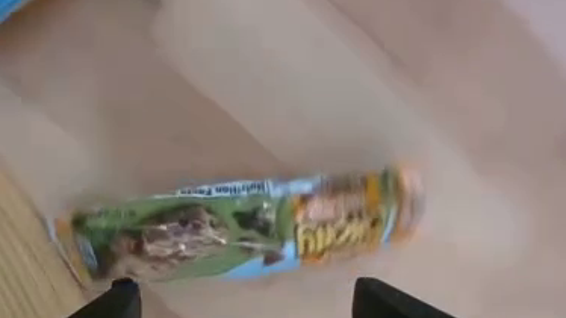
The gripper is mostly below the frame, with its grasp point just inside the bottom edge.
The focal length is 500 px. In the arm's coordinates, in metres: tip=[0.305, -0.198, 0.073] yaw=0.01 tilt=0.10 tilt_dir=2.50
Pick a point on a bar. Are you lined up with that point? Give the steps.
Bar: pixel (245, 232)
Spot straight below the gripper: (257, 225)
Error right in the picture ≈ -0.004 m
Error up in the picture ≈ -0.002 m
Picture right, in the arm's axes = (cos(yaw), sin(yaw)) = (cos(0.01), sin(0.01)) = (1.000, 0.010)
Picture up, in the arm's axes = (-sin(yaw), cos(yaw)) = (-0.010, 1.000)
Move = error right × picture right + error up × picture up = -0.004 × (1.000, 0.010) + (-0.002) × (-0.010, 1.000) = (-0.004, -0.002) m
Target = tip + move = (0.305, -0.198) + (-0.004, -0.002) = (0.301, -0.200) m
Length of the move = √((-0.004)² + (-0.002)²) = 0.004 m
Lined up (within 0.02 m)? 0.004 < 0.02, so yes
